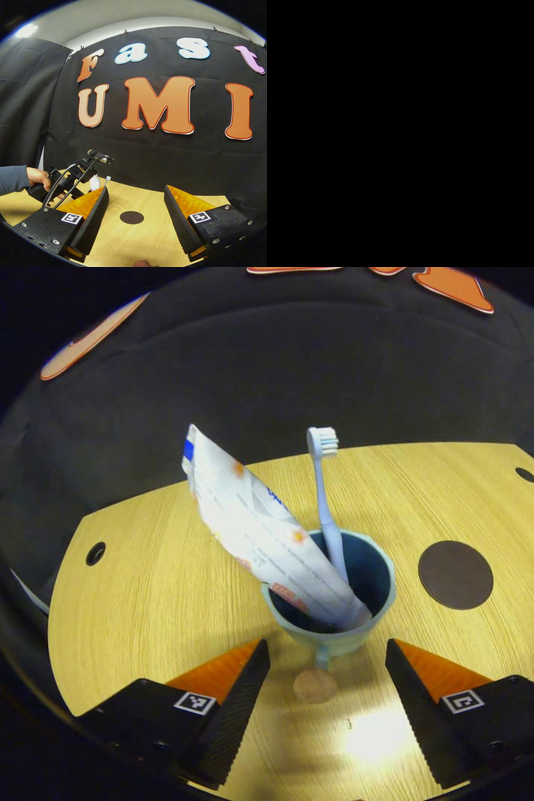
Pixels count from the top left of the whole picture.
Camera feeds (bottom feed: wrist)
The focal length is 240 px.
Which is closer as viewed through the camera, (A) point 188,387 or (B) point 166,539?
(A) point 188,387

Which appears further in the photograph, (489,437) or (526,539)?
(489,437)

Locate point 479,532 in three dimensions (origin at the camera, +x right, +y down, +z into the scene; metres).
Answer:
(0.285, -0.003, 0.228)

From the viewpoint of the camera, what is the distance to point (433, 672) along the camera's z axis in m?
0.075

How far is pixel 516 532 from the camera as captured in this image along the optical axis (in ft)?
0.665

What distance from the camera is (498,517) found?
23.0cm

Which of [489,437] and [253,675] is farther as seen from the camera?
[489,437]

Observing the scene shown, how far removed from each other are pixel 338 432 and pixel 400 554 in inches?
11.00

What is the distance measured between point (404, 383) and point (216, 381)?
1.022ft

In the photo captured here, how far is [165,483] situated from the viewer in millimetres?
461

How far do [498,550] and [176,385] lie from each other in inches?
21.38

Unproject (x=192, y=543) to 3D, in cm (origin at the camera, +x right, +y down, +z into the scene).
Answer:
(-11.7, 1.6, 35.7)

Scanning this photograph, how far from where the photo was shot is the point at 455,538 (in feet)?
0.778

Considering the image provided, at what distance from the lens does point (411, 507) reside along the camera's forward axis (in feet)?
0.952

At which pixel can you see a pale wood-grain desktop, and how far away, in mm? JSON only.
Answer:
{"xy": [159, 600], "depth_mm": 303}

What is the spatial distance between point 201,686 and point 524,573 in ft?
1.207

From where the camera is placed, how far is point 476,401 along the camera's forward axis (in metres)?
0.280

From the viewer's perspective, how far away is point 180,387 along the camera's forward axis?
28.6 centimetres
